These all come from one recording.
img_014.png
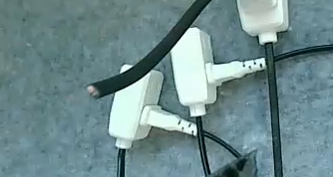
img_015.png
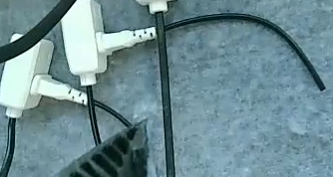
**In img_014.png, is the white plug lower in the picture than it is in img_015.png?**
Yes

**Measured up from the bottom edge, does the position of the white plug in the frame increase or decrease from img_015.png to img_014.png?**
Decrease

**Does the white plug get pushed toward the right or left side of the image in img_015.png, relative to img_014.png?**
Left

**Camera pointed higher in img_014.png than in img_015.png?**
Yes

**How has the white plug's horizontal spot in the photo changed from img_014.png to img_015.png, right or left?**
Left

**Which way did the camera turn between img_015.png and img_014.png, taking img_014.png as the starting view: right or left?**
Right

